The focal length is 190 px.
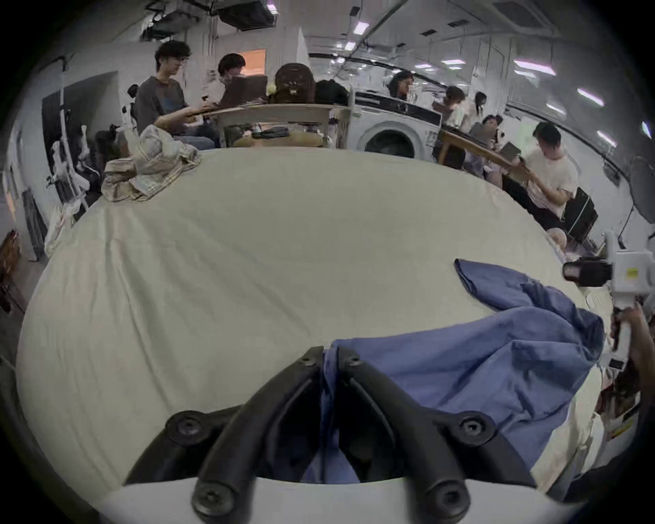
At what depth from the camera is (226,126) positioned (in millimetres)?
1054

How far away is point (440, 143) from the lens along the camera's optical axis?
3.362 ft

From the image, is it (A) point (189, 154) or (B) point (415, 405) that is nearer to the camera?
(B) point (415, 405)

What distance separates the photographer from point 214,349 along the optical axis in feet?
0.510

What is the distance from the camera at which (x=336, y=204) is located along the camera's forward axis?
0.355 metres

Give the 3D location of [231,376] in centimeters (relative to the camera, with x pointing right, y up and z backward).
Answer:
(-8.6, -10.2, -14.2)

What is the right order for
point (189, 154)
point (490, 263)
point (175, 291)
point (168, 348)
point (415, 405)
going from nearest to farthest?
point (415, 405), point (168, 348), point (175, 291), point (490, 263), point (189, 154)

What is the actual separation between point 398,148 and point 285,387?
1.375 m

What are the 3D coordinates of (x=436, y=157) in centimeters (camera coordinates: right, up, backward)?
(77.9, 75.4, -111.7)

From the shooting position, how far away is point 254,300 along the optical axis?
0.652ft

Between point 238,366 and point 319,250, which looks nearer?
point 238,366

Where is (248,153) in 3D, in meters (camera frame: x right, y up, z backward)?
(-0.278, 0.385, -0.578)

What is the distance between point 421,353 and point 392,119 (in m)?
1.219

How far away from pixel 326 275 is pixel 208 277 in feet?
0.483

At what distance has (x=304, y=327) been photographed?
0.185 metres

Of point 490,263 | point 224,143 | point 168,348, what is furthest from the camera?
point 224,143

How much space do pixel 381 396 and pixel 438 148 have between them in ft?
4.937

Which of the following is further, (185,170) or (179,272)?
(185,170)

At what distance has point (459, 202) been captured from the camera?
0.464 m

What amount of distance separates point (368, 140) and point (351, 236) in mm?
1031

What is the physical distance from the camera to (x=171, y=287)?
7.52 inches

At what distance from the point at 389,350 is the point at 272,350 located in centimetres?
10.6

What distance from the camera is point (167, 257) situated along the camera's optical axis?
0.221 m
